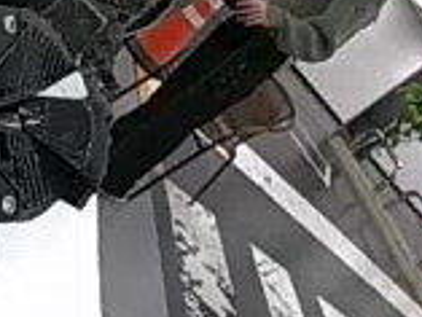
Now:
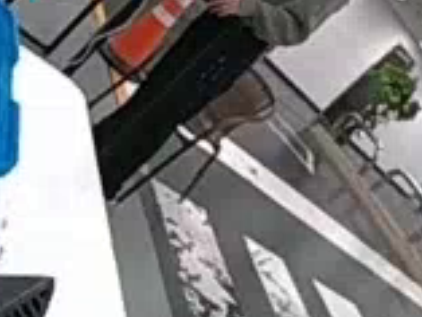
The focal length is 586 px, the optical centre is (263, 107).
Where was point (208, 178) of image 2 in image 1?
[221, 183]
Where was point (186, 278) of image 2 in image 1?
[188, 282]
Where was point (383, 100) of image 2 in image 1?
[407, 119]
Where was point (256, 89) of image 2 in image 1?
[277, 99]
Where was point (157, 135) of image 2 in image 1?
[173, 136]
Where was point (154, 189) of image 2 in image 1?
[166, 189]
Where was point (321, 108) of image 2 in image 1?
[343, 121]
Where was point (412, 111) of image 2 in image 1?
out of view
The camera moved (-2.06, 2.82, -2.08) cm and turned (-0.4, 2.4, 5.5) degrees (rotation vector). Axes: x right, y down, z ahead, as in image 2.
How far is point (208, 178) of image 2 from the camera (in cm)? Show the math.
In image 1: (221, 183)
Lens distortion: small
Corrected for the turn = (221, 183) rotated by (0.4, -2.4, -5.5) degrees = (204, 184)
Parallax in y = 184 - 178 = 6 px, too small to triangulate
Depth by eye ≈ 369.6 cm
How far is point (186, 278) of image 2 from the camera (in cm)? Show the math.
In image 1: (188, 282)
Lens distortion: small
Corrected for the turn = (188, 282) rotated by (0.4, -2.4, -5.5) degrees = (180, 286)
Parallax in y = 286 - 278 = 8 px, too small to triangulate
Depth by eye ≈ 250.3 cm
